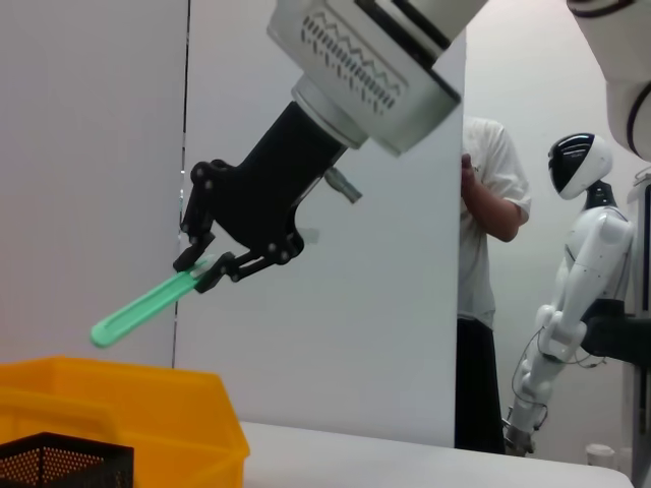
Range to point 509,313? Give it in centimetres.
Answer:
Approximately 242.8 centimetres.
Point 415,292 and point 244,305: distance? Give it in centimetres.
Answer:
About 23.9 centimetres apart.
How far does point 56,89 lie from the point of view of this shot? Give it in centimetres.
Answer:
That's 67.9 centimetres.
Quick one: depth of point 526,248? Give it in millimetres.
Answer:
Maybe 2421 millimetres.
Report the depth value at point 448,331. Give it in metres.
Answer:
Somewhere near 0.807 metres.
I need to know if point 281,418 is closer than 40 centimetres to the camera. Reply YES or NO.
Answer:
NO
